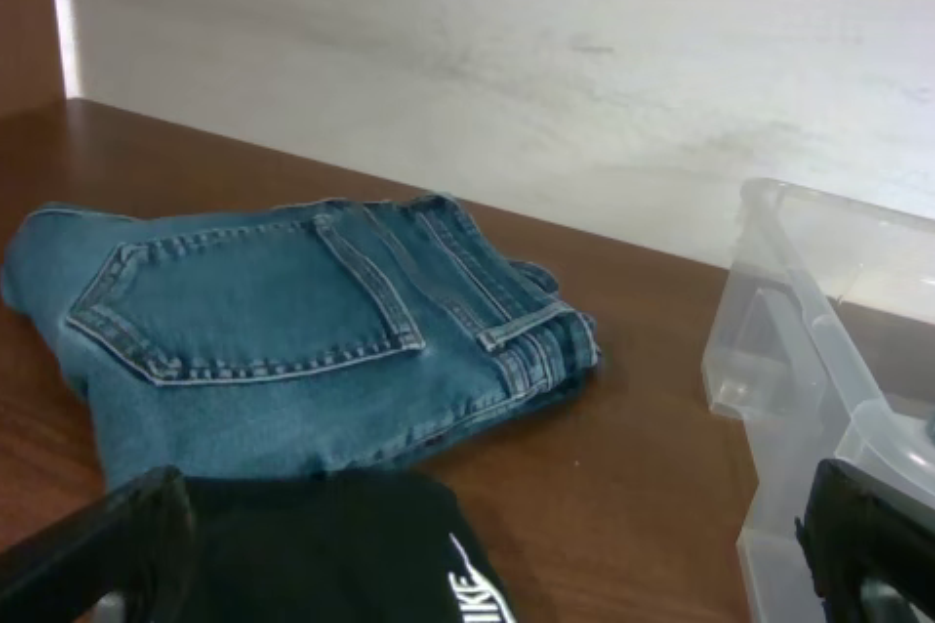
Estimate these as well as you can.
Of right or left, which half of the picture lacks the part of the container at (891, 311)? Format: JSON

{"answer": "left"}

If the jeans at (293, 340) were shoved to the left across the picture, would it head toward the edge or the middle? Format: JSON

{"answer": "the edge"}

